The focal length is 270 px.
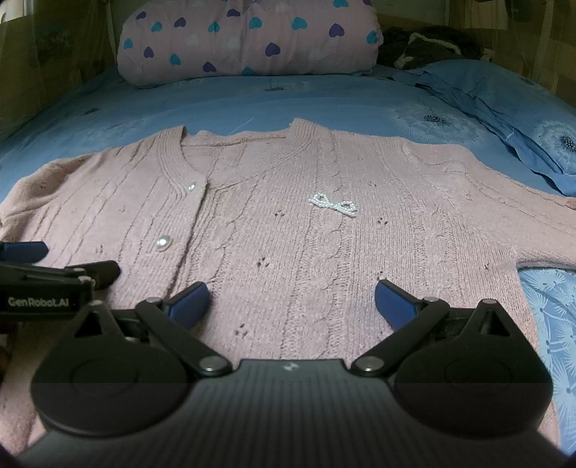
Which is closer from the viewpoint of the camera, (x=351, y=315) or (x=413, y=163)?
(x=351, y=315)

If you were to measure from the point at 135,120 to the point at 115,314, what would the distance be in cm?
52.5

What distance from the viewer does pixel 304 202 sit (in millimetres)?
219

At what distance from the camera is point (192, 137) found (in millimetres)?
334

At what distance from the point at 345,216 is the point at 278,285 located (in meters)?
0.08

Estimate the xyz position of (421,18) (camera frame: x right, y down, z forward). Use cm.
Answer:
(66.5, -107.0, 94.9)

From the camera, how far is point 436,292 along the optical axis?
0.465ft

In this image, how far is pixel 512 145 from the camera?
31.1 centimetres

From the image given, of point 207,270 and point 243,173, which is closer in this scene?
point 207,270

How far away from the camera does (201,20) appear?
610 mm

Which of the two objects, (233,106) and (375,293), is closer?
(375,293)

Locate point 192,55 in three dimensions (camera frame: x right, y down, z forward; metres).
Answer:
(-0.313, -0.523, 0.665)

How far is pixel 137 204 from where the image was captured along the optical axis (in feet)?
0.74

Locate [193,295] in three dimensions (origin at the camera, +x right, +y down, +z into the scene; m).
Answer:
(-0.048, 0.034, 0.121)

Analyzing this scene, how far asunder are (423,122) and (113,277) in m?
0.46

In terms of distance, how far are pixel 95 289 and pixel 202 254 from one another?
8.6 cm

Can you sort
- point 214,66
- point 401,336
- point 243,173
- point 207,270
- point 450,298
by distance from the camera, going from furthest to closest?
point 214,66, point 243,173, point 207,270, point 450,298, point 401,336

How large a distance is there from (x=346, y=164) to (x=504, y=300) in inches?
7.65

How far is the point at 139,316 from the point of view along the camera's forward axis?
0.07 metres

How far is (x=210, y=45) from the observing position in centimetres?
64.2

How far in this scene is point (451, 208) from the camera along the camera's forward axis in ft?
0.65

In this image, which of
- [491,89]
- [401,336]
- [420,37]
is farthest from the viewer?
[420,37]

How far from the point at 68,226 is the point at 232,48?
685mm
